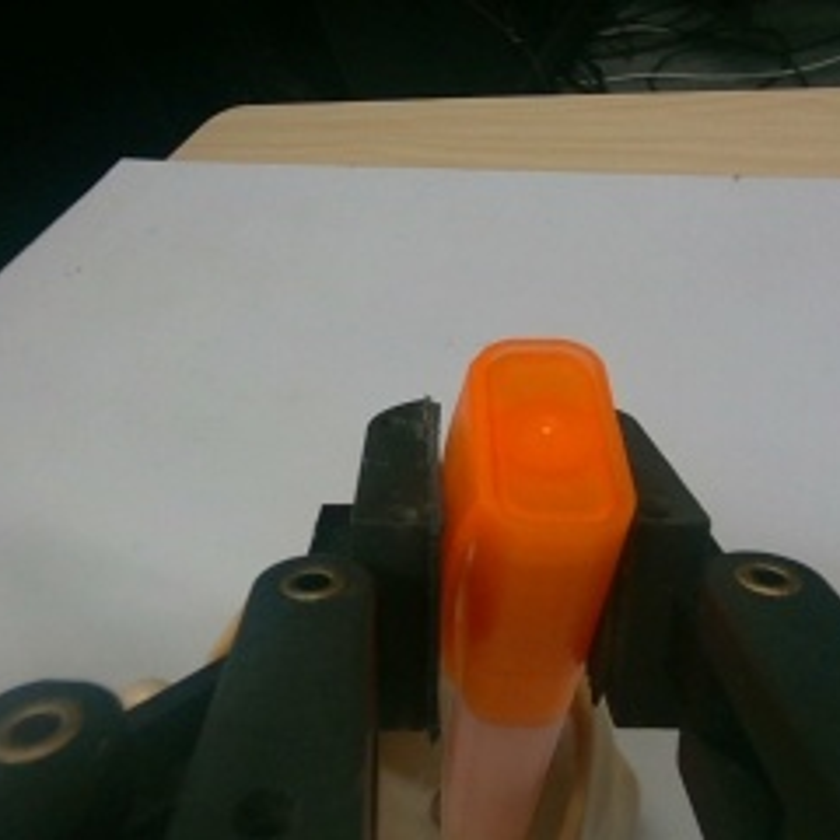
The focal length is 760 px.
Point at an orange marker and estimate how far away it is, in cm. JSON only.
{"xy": [526, 526], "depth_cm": 6.9}
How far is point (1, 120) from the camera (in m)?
1.002
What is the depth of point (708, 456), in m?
0.226
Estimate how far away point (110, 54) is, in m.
1.164
